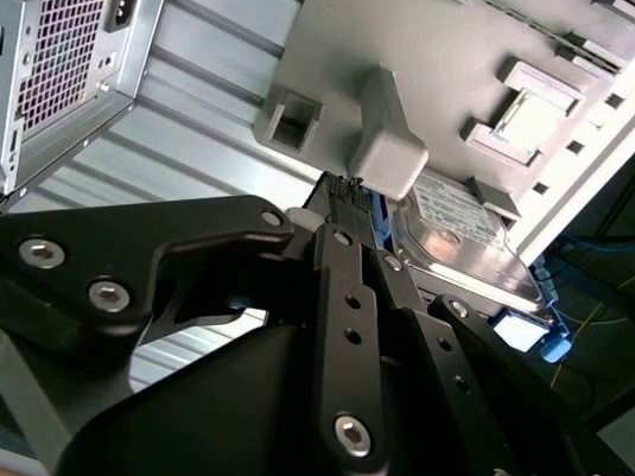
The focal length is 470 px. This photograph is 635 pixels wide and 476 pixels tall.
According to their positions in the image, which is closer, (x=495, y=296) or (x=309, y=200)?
(x=309, y=200)

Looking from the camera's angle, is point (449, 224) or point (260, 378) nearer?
point (260, 378)

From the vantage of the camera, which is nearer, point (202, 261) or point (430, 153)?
point (202, 261)

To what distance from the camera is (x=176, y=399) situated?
0.213 feet

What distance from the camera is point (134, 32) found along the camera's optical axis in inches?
12.50

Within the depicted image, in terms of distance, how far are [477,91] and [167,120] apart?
23.2 centimetres

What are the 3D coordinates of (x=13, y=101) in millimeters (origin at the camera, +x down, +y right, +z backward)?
(-55, -122, -186)

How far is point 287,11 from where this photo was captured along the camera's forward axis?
0.32 metres

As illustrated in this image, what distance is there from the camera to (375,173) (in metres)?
0.22

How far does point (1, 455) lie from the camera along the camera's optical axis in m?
0.94

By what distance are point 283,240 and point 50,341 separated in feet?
0.19

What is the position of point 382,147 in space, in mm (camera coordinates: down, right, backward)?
(-41, 30, -215)

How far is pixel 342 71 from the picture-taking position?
332mm

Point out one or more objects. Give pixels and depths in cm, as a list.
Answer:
- raised grey block (391, 153): 21.6 cm

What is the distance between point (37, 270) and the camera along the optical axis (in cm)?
6.8

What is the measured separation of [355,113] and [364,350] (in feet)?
0.94

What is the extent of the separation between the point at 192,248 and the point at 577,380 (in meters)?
1.85

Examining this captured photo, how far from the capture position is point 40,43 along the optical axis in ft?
0.72
